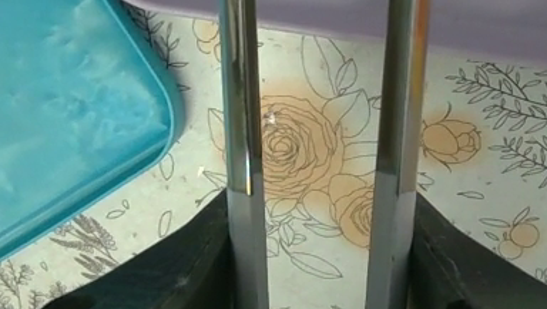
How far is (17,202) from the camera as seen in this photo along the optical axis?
0.791ft

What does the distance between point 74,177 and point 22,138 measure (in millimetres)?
23

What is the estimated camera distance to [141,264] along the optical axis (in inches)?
3.73

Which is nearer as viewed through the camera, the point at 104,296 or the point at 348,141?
the point at 104,296

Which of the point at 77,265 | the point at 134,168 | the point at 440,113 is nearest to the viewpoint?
the point at 440,113

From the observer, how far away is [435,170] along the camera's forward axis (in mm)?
205

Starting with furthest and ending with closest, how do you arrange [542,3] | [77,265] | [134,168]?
[77,265] → [134,168] → [542,3]

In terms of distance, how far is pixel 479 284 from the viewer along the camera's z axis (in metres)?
0.082

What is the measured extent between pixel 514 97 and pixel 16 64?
166mm

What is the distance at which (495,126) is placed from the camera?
194mm

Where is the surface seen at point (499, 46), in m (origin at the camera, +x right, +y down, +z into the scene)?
(0.066, -0.032, 0.173)

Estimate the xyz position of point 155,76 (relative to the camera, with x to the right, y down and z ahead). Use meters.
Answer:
(-0.037, -0.025, 0.199)

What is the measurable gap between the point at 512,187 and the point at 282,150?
78 mm

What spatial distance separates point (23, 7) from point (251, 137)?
0.452ft

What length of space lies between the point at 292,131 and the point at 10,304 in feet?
0.490

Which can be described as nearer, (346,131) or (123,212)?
(346,131)

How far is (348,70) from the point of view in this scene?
0.643ft

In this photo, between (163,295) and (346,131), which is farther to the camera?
(346,131)

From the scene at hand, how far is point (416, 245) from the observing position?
10.0 cm

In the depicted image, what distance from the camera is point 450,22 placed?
7.01 inches

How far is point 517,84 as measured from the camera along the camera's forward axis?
187 mm

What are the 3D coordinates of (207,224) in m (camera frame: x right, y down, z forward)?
(-0.011, 0.012, 0.111)

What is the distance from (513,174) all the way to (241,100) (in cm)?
13.3
